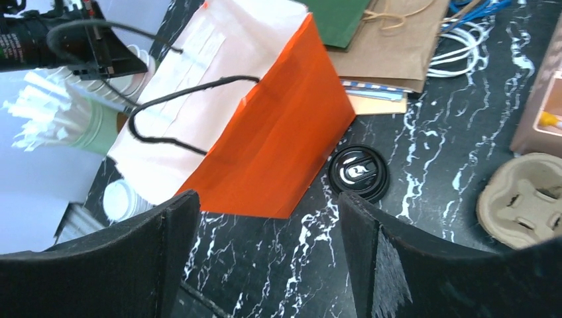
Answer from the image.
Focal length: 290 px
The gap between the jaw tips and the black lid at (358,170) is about twenty-nine centimetres.
